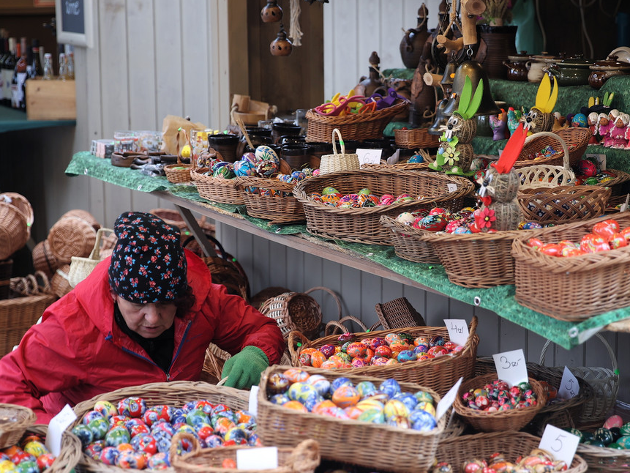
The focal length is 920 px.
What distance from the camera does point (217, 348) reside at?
345cm

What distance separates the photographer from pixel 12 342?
4650 mm

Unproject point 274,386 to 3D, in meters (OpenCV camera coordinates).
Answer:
(-0.08, 0.31, 1.89)

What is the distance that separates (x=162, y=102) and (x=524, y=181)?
2.90 m

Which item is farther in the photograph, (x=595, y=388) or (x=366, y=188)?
(x=366, y=188)

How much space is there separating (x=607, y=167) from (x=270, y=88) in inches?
83.8

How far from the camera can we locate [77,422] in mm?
2128

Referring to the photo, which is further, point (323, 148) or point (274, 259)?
point (274, 259)

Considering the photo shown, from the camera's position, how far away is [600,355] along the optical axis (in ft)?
8.39

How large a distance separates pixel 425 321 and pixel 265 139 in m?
0.88

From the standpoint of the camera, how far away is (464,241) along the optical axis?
203 cm

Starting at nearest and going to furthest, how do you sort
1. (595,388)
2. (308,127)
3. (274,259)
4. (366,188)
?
(595,388) < (366,188) < (308,127) < (274,259)

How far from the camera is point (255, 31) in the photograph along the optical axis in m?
4.34

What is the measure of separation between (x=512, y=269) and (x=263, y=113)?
210 centimetres

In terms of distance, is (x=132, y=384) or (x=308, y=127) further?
(x=308, y=127)

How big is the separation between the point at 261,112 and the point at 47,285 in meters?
1.63

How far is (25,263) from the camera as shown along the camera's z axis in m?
6.03

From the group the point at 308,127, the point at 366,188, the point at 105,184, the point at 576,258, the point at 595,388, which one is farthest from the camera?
the point at 105,184

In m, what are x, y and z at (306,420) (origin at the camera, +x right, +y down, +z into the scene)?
(-0.02, 0.35, 1.74)

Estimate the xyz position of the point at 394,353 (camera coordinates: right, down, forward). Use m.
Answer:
(0.22, 0.32, 2.51)

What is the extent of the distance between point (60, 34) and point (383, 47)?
232 centimetres

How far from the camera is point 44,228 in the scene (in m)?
6.28

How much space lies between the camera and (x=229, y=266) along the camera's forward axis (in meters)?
3.96
